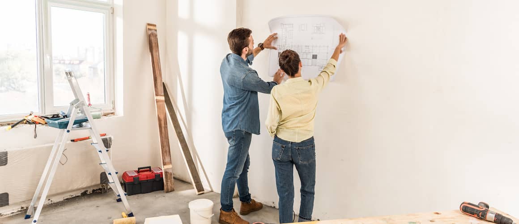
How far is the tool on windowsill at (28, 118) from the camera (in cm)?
321.3
